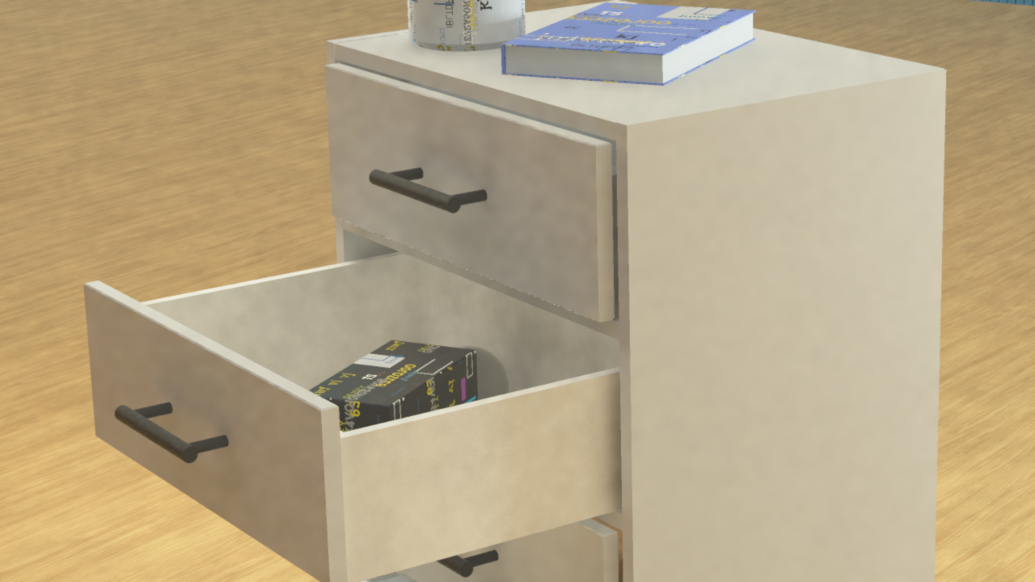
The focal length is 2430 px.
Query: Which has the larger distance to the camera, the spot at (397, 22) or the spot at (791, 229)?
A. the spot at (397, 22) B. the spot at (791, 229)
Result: A
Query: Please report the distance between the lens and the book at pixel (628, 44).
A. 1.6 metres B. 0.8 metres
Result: A
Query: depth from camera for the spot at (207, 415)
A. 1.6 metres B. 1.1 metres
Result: A
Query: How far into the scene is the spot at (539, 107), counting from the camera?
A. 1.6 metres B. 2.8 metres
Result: A
